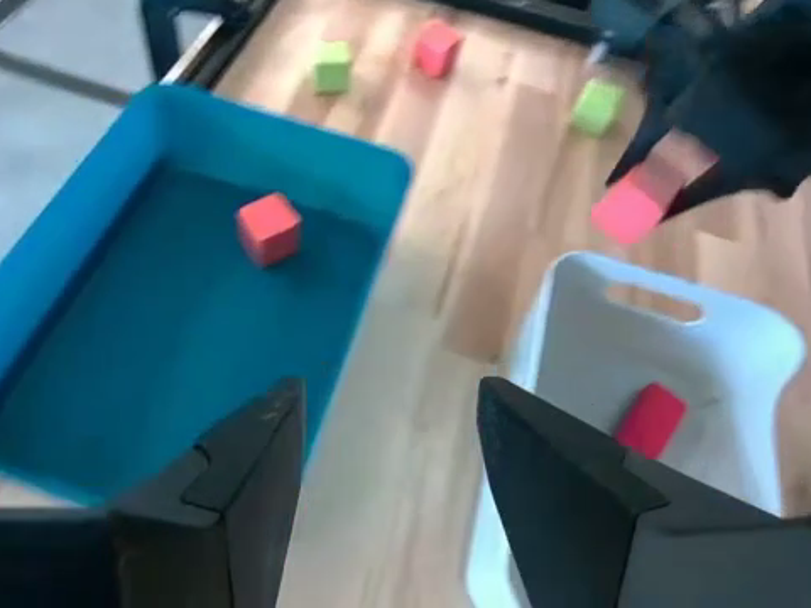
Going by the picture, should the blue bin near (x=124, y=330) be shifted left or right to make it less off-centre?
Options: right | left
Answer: right
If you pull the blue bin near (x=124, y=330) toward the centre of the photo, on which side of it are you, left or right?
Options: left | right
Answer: right
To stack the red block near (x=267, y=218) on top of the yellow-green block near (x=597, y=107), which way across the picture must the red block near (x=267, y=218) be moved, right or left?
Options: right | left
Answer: right
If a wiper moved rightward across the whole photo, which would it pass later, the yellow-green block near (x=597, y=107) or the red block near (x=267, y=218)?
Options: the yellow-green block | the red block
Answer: the yellow-green block
